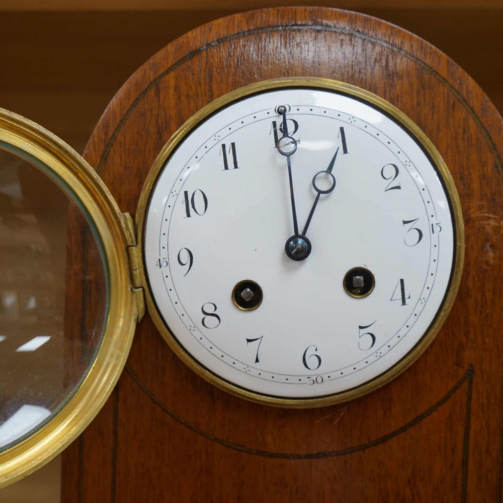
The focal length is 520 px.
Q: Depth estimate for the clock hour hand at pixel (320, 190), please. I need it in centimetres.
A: About 15.2 centimetres.
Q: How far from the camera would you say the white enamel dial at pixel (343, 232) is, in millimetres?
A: It's 154 millimetres away.
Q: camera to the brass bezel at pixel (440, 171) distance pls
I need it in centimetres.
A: The brass bezel at pixel (440, 171) sits about 15.4 centimetres away.
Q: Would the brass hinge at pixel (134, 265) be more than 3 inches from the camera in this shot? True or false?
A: True.
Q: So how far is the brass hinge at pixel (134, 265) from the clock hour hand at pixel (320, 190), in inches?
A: Looks like 2.3 inches.
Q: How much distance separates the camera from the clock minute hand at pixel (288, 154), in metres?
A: The depth is 0.152 metres.
